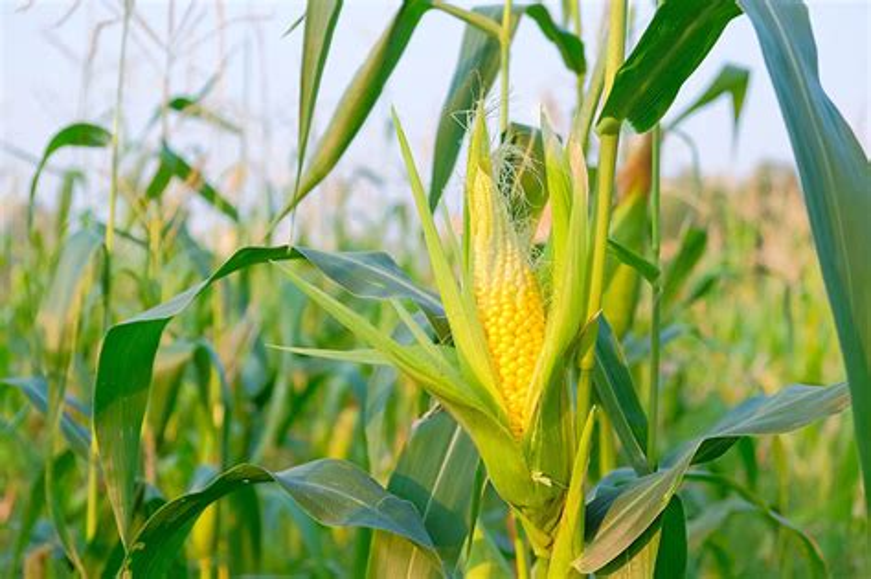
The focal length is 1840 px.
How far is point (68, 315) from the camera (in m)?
1.35
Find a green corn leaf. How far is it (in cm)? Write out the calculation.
Position in the image: (135, 383)
Edge pixels: (116, 522), (241, 250)
Size in pixels = √((241 - 116)² + (522 - 250)²) = 299 px
Actual size ≈ 19.0 cm
Distance from the camera = focal length · actual size / size in pixels = 1840 · 19.0 / 299 = 116.9 cm
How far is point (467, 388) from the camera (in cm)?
98.3
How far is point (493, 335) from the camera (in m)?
0.99
